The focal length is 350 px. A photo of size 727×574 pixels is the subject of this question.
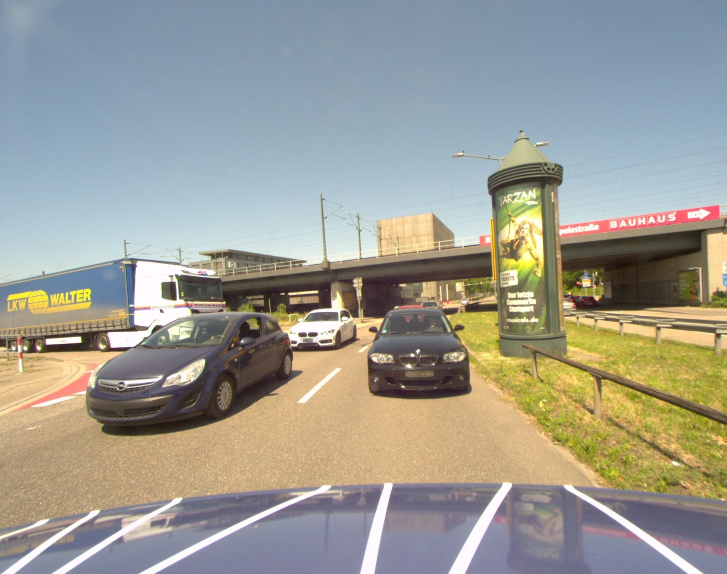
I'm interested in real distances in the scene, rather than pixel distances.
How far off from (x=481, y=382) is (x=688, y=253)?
36279mm

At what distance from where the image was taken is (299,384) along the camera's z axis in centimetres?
748

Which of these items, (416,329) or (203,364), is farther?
(416,329)

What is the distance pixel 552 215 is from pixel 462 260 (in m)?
30.4

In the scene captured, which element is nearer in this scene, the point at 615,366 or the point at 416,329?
the point at 615,366

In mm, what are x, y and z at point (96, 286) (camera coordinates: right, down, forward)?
(-12262, 30, 17322)

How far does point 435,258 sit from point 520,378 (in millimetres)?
30880

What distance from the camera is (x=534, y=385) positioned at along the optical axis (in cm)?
554

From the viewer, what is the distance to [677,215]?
86.0 feet

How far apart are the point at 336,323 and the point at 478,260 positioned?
86.7ft

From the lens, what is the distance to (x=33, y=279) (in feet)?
65.8

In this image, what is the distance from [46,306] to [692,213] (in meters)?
42.9

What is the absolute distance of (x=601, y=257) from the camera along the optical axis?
105ft

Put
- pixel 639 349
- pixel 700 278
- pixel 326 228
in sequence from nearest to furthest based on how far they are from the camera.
pixel 639 349 → pixel 700 278 → pixel 326 228

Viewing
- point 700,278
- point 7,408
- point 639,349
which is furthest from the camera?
point 700,278

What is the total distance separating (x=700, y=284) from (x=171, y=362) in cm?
3668

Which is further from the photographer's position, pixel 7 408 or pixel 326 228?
pixel 326 228

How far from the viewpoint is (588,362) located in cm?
744

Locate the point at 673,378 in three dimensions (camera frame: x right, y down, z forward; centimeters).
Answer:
(556, 163, 579)

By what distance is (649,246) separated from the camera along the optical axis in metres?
28.8

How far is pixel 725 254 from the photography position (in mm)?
24807

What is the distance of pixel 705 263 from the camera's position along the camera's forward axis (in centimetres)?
2595

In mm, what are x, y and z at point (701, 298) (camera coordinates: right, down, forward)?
(27249, 928, 26240)
